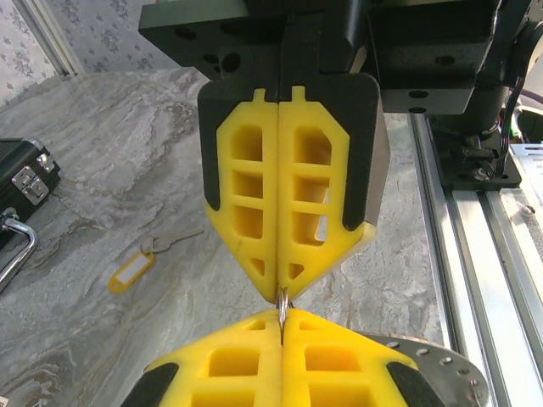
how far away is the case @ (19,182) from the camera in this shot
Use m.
0.360 m.

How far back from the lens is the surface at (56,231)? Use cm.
36.3 cm.

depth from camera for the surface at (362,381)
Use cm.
5.8 cm.

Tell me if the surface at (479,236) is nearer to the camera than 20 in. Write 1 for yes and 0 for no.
1

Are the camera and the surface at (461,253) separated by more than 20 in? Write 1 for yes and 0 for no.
0

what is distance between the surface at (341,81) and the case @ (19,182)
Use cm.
40.7 cm.

